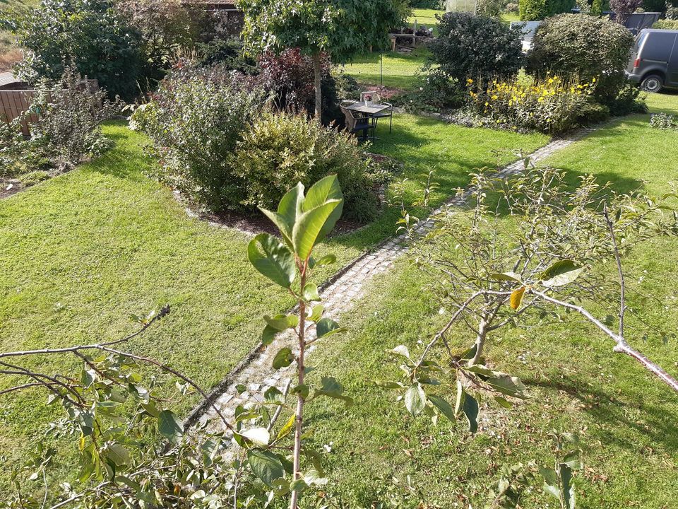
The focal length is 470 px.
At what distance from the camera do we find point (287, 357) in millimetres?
1228

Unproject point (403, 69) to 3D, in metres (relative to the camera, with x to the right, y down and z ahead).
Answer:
(2.72, -7.78, 19.62)

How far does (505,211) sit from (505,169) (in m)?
2.09

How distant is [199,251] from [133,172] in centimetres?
310

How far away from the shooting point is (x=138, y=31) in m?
12.3

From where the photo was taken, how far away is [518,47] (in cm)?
1280

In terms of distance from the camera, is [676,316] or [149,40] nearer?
[676,316]

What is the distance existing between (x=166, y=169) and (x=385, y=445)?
5.89 meters

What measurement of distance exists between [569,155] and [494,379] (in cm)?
969

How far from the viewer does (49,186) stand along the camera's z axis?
761 cm

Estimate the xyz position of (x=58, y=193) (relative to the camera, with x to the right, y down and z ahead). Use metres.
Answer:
(-4.45, -0.97, 7.40)

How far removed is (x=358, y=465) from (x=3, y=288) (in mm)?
4525

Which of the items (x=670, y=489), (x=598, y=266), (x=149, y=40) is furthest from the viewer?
(x=149, y=40)

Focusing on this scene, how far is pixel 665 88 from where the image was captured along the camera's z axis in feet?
53.4

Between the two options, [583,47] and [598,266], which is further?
[583,47]

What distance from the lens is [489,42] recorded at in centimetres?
1273

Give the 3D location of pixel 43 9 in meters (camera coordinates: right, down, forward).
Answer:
(-7.07, -5.86, 11.14)

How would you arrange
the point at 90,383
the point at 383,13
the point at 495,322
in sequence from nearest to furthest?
the point at 90,383 → the point at 495,322 → the point at 383,13

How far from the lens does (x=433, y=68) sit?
14.0m

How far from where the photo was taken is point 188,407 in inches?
151

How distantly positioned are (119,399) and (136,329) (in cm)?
354

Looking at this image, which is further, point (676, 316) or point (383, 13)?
point (383, 13)

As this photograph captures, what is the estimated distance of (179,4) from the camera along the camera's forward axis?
13.9 m
